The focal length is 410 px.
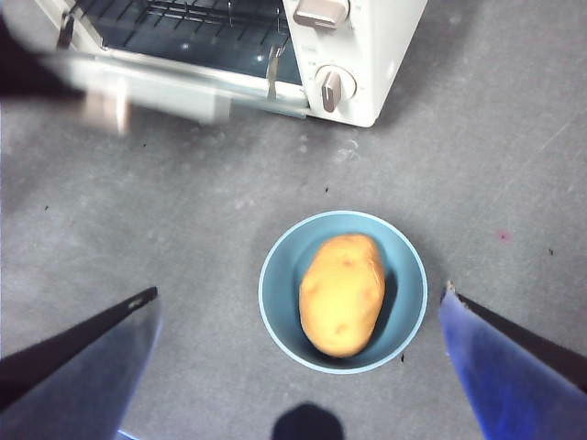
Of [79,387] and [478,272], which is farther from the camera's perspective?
[478,272]

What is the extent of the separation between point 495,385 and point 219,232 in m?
0.332

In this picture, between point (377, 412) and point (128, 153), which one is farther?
point (128, 153)

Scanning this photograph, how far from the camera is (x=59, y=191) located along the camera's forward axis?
45.1 cm

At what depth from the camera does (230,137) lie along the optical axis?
447mm

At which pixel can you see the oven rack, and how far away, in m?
(211, 17), 0.490 m

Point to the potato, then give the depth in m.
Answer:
[343,294], 0.290 m

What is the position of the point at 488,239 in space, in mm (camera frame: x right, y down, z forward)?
(159, 18, 352)

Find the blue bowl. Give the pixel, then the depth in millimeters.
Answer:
(279, 303), 320 millimeters

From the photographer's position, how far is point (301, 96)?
1.281 feet

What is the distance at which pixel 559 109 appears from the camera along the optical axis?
39.7 cm

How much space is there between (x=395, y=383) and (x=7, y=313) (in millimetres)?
362

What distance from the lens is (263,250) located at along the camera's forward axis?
38.2 centimetres

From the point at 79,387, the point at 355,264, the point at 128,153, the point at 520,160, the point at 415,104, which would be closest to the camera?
the point at 79,387

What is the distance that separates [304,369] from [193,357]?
95 mm

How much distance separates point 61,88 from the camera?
0.299 meters

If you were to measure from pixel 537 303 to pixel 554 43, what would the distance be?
0.937ft

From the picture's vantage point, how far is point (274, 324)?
29.9cm

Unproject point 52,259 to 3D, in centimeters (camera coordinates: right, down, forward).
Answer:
(-24.6, 4.1, 41.3)

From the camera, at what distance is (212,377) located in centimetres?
33.9
